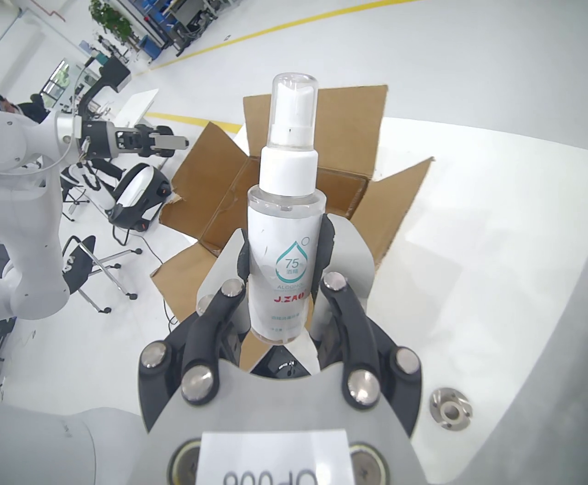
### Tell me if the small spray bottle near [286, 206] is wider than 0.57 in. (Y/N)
Y

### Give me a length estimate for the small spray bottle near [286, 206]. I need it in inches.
Around 5.3 in, longest side.

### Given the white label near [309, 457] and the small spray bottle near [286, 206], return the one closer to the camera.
The white label, it seems.

